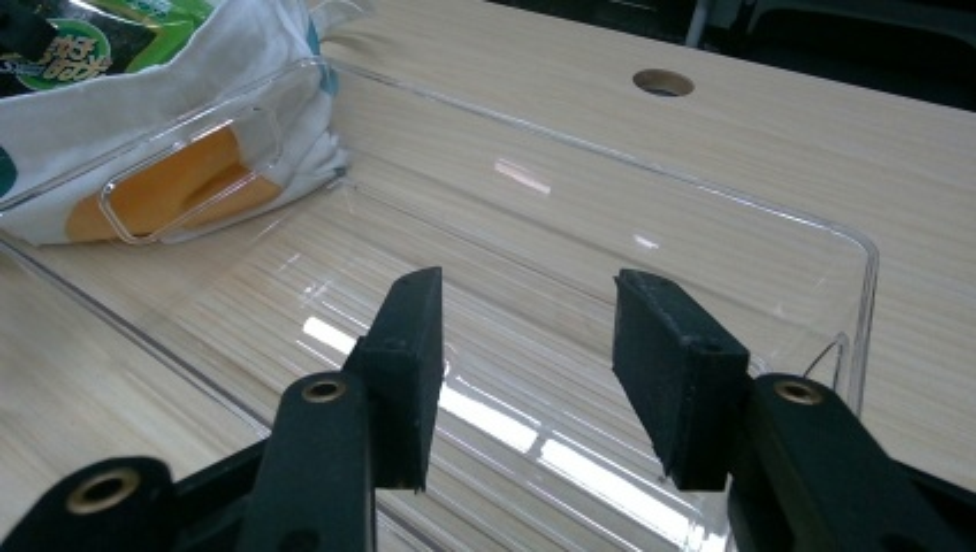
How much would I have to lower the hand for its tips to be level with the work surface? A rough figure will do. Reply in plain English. The tool tip's height over the work surface is 10 cm.
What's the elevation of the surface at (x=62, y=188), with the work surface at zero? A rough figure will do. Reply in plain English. Measured up from the work surface, the surface at (x=62, y=188) is at 5 cm.
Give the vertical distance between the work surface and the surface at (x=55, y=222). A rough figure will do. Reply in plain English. Measured up from the work surface, the surface at (x=55, y=222) is at 3 cm.
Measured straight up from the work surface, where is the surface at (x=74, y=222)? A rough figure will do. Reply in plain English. Relative to the work surface, the height of the surface at (x=74, y=222) is 3 cm.
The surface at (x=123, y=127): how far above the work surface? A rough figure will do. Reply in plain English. Measured up from the work surface, the surface at (x=123, y=127) is at 8 cm.
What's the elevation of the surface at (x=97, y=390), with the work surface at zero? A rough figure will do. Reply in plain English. Measured up from the work surface, the surface at (x=97, y=390) is at 0 cm.
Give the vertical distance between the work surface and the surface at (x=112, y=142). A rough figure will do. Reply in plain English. Relative to the work surface, the height of the surface at (x=112, y=142) is 7 cm.
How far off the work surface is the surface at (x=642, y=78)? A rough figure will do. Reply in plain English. The surface at (x=642, y=78) is 0 cm above the work surface.
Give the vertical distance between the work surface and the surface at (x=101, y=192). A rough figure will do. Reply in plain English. Relative to the work surface, the height of the surface at (x=101, y=192) is 5 cm.
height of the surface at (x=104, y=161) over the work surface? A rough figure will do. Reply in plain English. The surface at (x=104, y=161) is 6 cm above the work surface.
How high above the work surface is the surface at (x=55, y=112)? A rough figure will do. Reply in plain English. The surface at (x=55, y=112) is 9 cm above the work surface.
